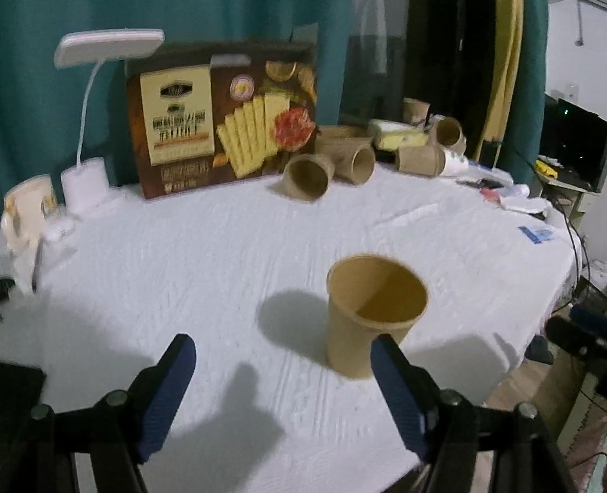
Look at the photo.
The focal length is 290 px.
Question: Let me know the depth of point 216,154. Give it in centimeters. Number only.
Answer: 46.7

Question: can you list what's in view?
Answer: there's a white desk lamp, a big brown food box, several tan paper cups, a white tablecloth, teal and yellow curtains, and dark gripper fingers.

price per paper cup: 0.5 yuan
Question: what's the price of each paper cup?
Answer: 0.5 yuan

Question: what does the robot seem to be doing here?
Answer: reaching for a paper cup

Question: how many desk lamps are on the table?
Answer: just one

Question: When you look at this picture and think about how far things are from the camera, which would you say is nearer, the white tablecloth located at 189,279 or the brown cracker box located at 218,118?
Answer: white tablecloth

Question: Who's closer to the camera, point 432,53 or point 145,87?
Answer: point 145,87

